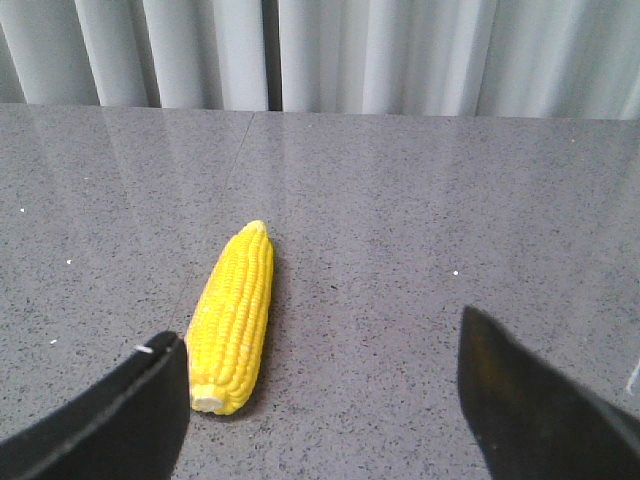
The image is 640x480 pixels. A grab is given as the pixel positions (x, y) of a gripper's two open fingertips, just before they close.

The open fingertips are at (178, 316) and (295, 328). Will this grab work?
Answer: Yes

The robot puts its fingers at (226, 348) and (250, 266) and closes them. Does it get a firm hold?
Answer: No

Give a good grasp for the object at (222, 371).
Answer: [[195, 303], [284, 305]]

